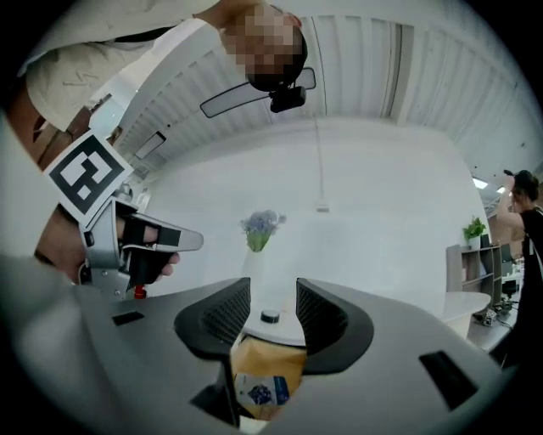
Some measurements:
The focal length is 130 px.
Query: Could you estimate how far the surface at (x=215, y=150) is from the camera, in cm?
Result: 169.8 cm.
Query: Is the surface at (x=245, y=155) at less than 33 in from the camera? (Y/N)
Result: N.
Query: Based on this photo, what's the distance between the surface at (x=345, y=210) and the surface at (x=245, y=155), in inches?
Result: 47.5 in.
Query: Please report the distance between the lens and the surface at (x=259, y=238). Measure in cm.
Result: 40.8 cm.
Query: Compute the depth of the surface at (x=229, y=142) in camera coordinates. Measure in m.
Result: 1.657 m.
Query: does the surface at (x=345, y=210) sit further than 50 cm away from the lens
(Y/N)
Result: Y.
